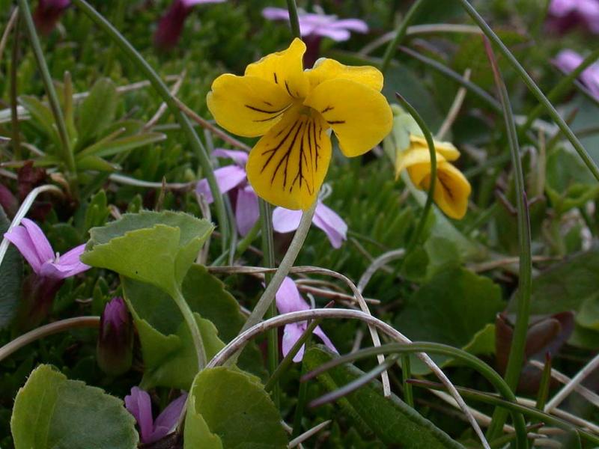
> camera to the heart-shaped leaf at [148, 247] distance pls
11.7 cm.
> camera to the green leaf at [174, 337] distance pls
12.2 cm.
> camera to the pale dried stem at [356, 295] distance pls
13.0 cm.
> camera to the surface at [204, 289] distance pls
13.0 cm.
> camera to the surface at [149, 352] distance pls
12.4 cm.
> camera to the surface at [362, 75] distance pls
11.8 cm.
